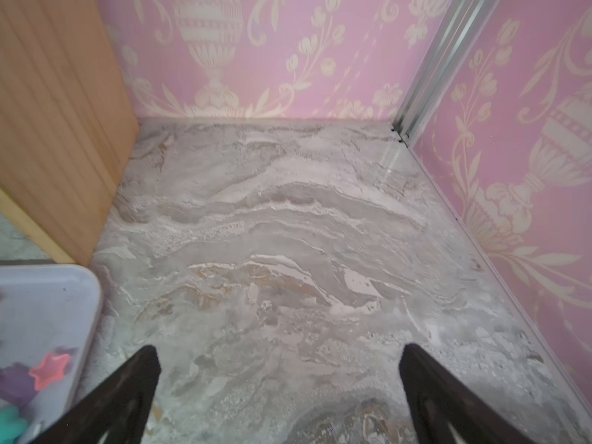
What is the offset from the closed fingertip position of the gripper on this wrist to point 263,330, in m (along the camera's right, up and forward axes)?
(-0.022, -0.039, 0.120)

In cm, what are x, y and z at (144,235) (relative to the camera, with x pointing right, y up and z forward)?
(-15.7, -1.3, 24.5)

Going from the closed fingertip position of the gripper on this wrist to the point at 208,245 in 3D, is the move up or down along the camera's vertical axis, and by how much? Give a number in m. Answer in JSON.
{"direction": "up", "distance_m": 0.027}

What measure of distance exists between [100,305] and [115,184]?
0.479 feet

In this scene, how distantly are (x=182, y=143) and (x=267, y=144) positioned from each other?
0.397 feet

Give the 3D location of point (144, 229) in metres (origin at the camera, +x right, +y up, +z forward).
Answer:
(-0.160, -0.007, 0.249)

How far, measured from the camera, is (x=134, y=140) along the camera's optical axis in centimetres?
32.3

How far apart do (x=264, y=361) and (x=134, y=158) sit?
278 mm

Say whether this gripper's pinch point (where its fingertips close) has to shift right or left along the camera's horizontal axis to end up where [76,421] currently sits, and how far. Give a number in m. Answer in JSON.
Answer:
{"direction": "left", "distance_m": 0.046}

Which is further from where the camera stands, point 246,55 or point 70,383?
point 246,55

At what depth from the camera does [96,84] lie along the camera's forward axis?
0.249 m

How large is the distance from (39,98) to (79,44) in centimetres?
8.1

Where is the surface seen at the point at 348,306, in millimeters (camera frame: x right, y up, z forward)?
(50, -76, 247)

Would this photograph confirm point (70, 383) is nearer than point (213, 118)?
Yes

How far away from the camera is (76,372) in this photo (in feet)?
0.541

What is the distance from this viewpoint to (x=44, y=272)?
0.622 ft

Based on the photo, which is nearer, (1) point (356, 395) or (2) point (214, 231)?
(1) point (356, 395)

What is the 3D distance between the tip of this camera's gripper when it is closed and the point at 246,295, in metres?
0.141

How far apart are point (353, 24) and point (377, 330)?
0.410m

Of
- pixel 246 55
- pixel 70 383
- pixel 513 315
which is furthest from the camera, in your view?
pixel 246 55

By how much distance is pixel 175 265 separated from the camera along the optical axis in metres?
0.233

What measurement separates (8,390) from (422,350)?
0.823 ft

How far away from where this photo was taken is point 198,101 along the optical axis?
39.3 centimetres

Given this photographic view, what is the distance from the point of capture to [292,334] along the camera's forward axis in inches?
8.63

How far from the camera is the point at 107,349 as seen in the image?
0.599ft

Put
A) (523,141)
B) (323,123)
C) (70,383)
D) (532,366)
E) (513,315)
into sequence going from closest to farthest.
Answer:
(70,383)
(532,366)
(513,315)
(523,141)
(323,123)

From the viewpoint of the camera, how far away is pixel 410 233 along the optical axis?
1.044ft
